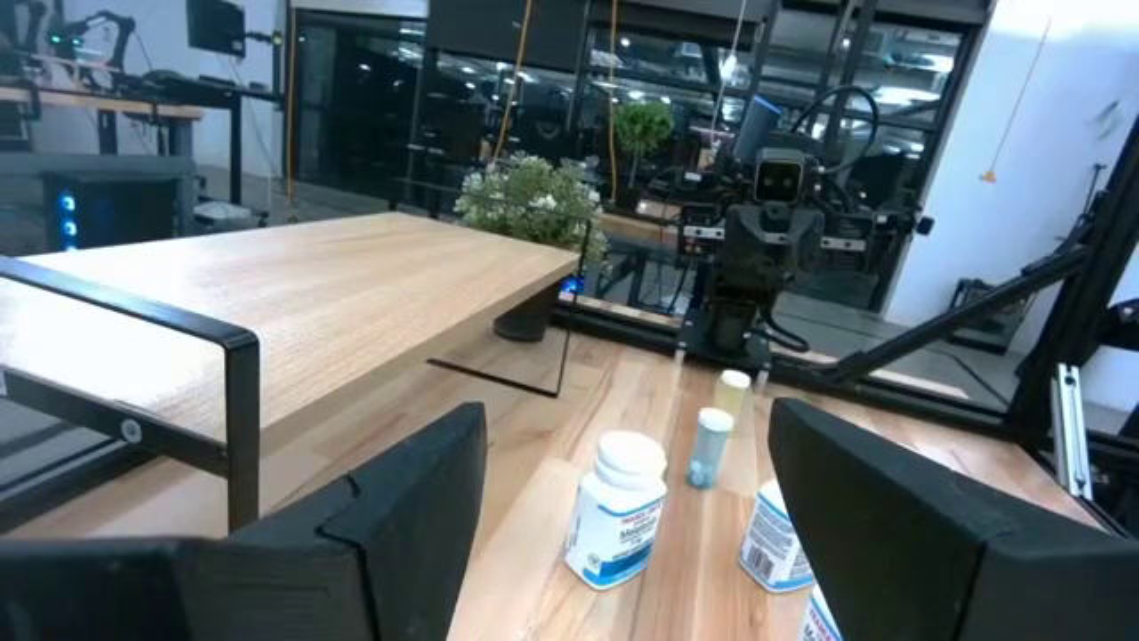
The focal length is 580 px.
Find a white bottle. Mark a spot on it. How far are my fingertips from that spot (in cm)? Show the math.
Where the fingertips would meet: pixel (628, 427), depth ≈ 11.0 cm
White bottle: pixel (623, 488), depth ≈ 32.5 cm
Forward = object depth − fingertip depth = 32.5 − 11.0 = 21.5 cm
Right of the fingertips ≈ 1.7 cm
Down from the fingertips ≈ 7.2 cm
Total distance = √(forward² + right² + down²) = √(21.5² + 1.7² + 7.2²) = 22.7 cm
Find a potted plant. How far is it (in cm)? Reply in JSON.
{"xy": [527, 202], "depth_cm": 62.7}
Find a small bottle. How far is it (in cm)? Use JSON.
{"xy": [714, 424], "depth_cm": 44.6}
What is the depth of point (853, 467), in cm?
7.9
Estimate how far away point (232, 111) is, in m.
3.390
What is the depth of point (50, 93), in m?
2.322
